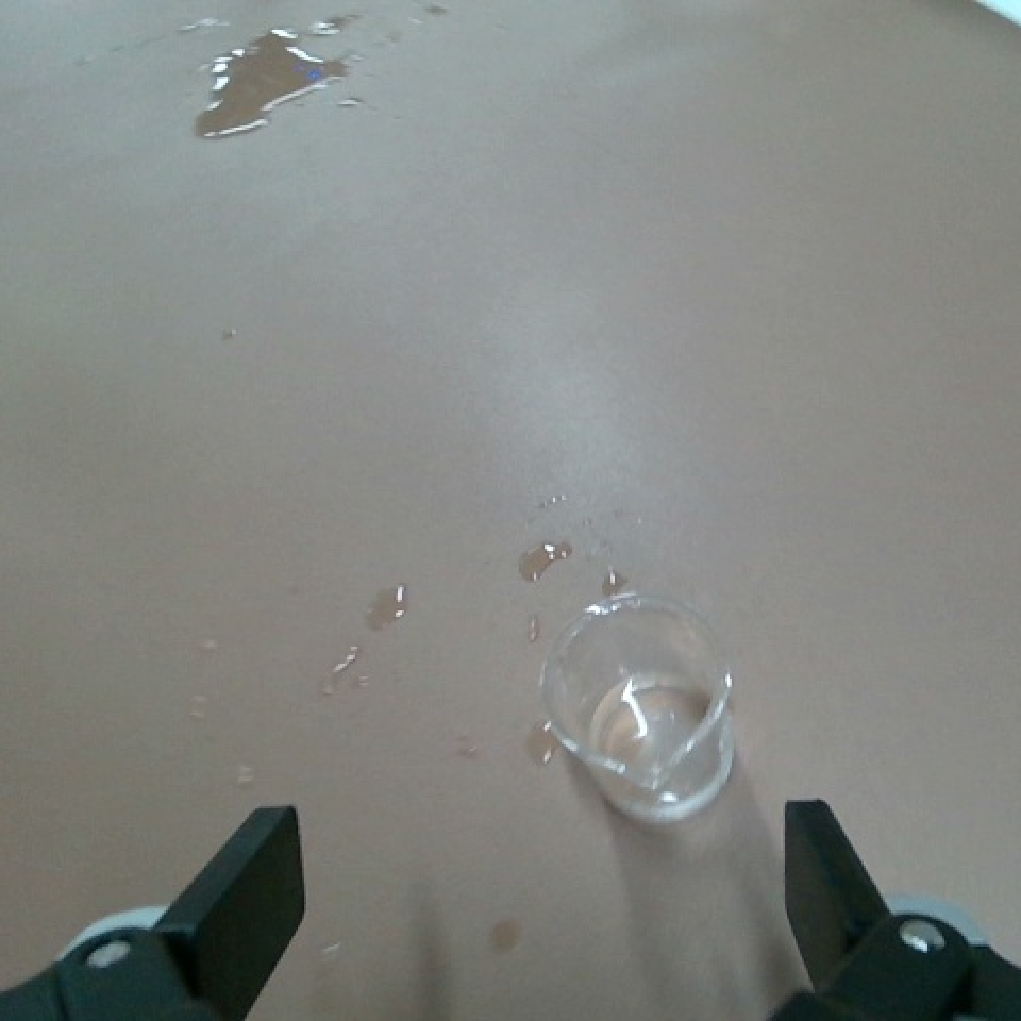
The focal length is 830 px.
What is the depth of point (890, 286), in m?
0.363
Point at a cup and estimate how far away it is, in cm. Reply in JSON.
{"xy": [634, 681], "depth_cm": 28.0}
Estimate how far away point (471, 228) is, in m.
0.455
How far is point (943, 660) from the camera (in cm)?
26.2
